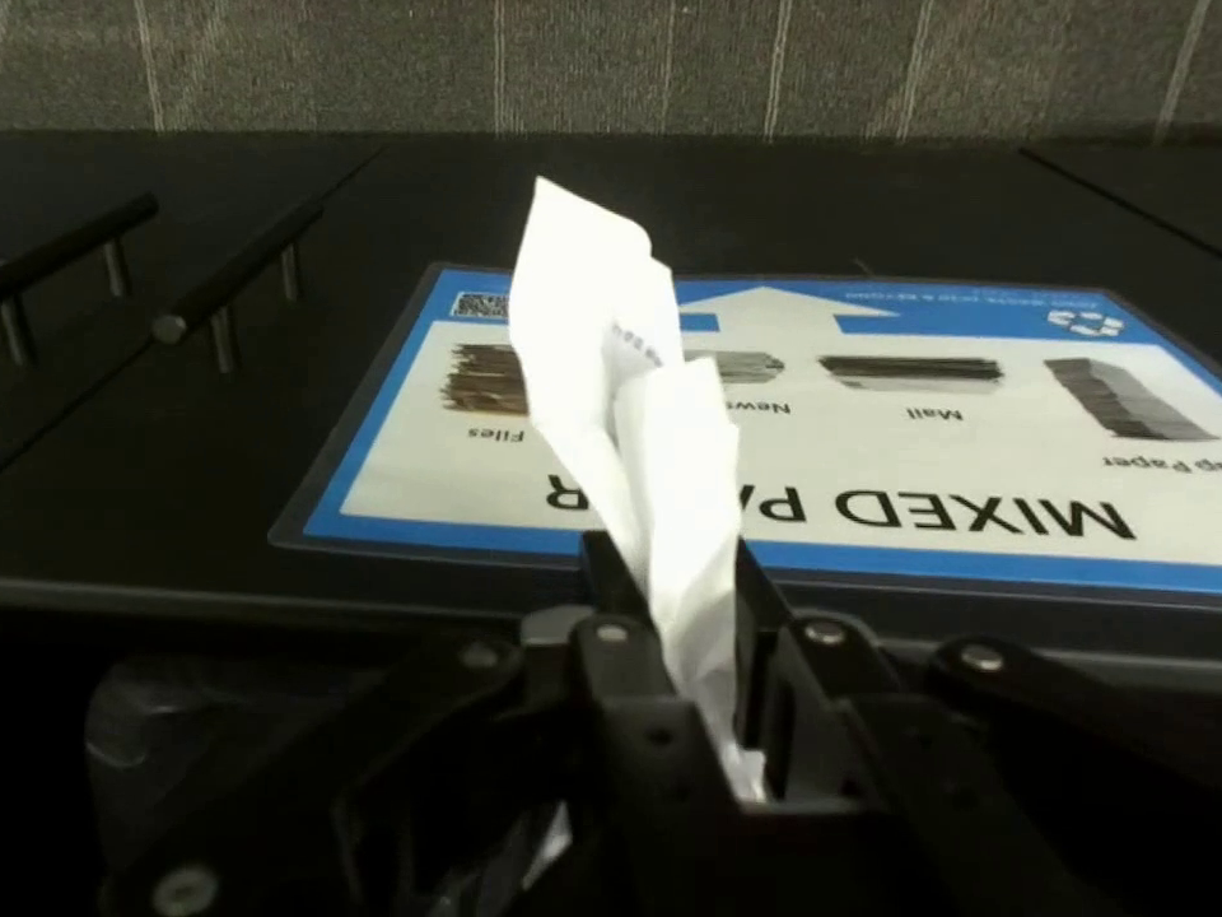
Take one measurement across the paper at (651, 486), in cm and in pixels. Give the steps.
Physical size: about 2.4 cm
Edge pixels: (598, 513), (737, 445)
Size in the image = sqrt((737 - 598)^2 + (513 - 445)^2) = 155 px
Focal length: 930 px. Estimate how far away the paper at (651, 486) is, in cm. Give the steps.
Depth = focal length * physical size / size in the image = 930 * 2.4 / 155 = 14.4 cm
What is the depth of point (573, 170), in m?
0.652
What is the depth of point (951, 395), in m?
0.322
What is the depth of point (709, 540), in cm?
14.5
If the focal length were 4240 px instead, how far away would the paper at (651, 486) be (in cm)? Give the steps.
Depth = focal length * physical size / size in the image = 4240 * 2.4 / 155 = 65.7 cm
